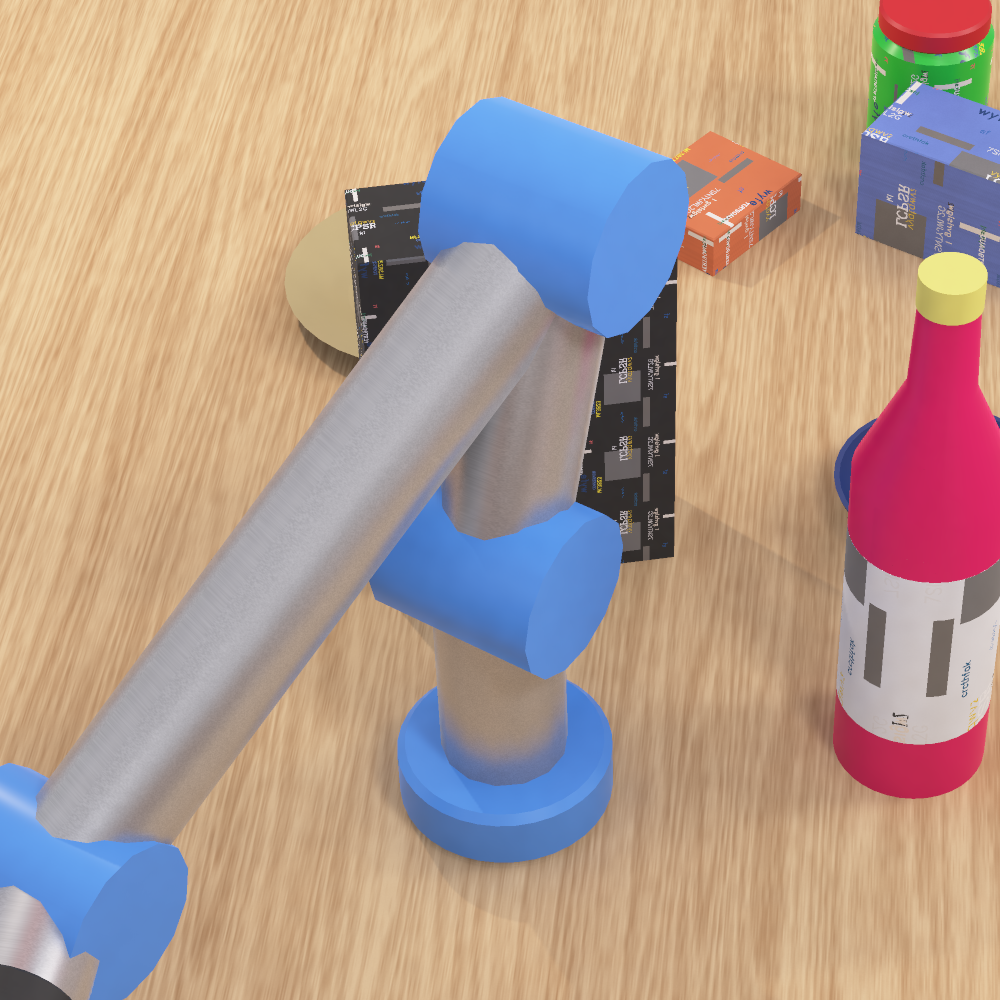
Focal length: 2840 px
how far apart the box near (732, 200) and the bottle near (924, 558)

0.48 m

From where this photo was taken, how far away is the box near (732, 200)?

1.72 m

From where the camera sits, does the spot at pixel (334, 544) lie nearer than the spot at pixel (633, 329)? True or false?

true

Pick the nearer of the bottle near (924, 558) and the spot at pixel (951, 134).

the bottle near (924, 558)

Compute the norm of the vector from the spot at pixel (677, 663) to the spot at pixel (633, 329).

0.18 m

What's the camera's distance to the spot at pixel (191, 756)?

1.24 m

